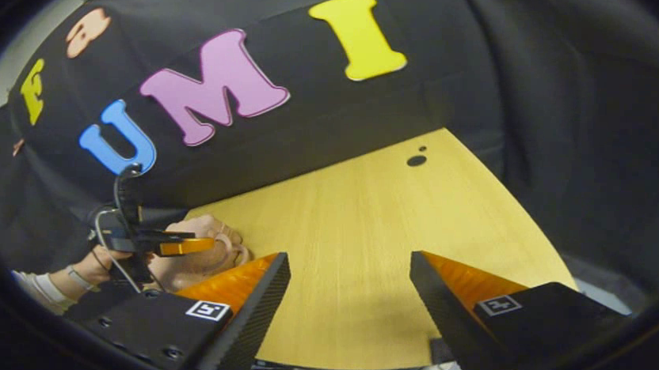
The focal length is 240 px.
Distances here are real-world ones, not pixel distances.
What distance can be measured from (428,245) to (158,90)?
31.65 inches

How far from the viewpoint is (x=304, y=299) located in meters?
0.42

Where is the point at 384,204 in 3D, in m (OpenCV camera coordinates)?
(0.125, 0.050, 0.536)

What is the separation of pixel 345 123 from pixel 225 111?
1.108 feet

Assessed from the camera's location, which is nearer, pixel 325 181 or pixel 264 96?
pixel 264 96

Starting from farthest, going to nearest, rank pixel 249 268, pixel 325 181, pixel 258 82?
pixel 325 181 → pixel 258 82 → pixel 249 268

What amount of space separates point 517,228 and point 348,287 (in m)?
0.34

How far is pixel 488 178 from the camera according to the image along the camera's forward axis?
442mm

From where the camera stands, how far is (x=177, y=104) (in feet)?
1.74

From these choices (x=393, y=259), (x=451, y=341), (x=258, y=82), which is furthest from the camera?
(x=258, y=82)

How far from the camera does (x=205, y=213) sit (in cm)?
86.9

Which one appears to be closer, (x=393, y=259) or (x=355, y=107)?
(x=393, y=259)

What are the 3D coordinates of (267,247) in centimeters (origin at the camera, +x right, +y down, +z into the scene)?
(-16.2, 18.3, 58.9)

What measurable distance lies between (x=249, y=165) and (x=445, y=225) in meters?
0.59

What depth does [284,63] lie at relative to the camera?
1.631 ft

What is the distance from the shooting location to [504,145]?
0.67 meters

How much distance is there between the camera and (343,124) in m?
0.65

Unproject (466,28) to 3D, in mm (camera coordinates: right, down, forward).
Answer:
(357, -475, 405)

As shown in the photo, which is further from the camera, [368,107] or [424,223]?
[368,107]

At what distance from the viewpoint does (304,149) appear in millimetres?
703

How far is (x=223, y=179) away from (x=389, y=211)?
0.56m

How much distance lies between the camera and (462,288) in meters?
0.09

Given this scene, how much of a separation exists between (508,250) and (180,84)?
0.85 meters
